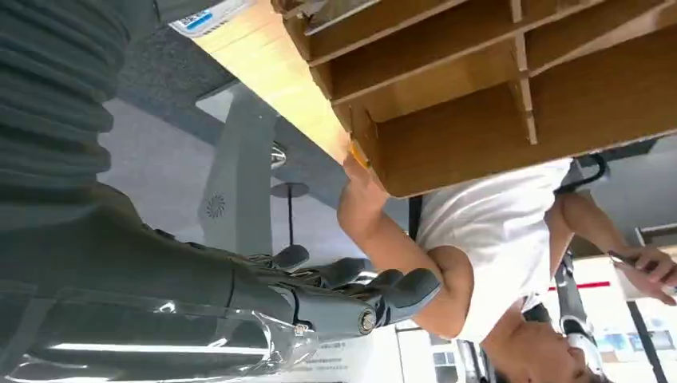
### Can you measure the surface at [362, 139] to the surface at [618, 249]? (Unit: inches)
Approx. 34 in

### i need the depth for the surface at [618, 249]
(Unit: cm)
Approx. 80 cm

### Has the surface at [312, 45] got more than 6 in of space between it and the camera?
Yes

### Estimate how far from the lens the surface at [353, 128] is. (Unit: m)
Approx. 0.22 m

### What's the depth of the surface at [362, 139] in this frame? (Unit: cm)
Approx. 23 cm

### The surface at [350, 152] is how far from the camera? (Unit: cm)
Approx. 46 cm

